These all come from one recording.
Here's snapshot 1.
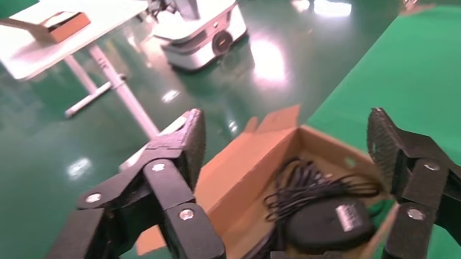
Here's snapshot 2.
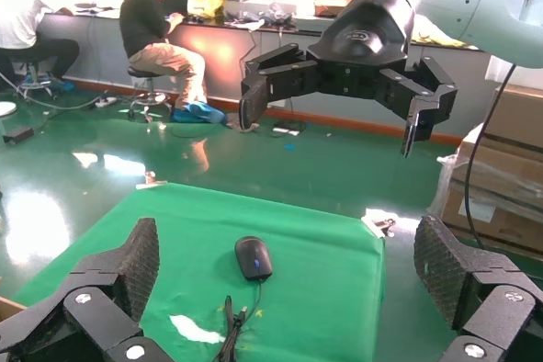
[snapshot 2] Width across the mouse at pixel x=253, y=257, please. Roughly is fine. 0.06 m
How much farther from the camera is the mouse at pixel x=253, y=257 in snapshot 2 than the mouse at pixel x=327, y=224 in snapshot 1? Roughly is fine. 0.32 m
